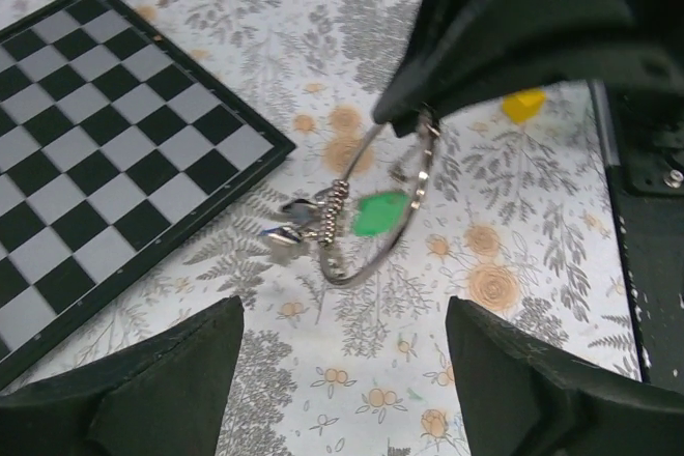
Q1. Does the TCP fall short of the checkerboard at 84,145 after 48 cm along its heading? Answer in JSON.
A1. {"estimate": false}

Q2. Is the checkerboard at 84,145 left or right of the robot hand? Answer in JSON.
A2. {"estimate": "left"}

